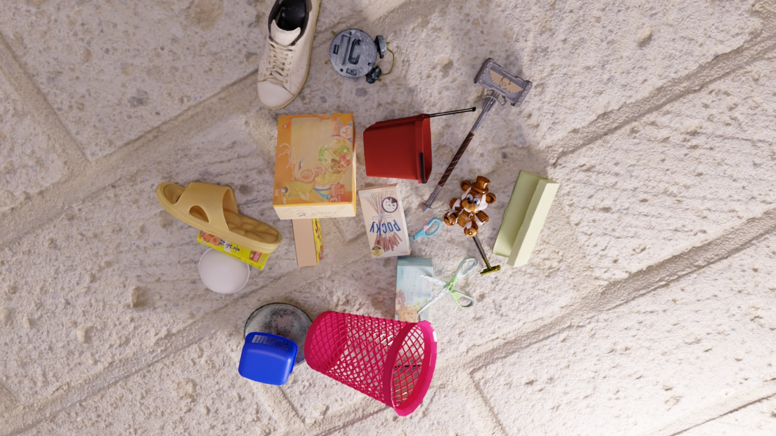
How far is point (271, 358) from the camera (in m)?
1.15
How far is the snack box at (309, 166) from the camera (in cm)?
104.8
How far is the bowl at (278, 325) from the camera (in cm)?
121.3
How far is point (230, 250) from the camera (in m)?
1.14
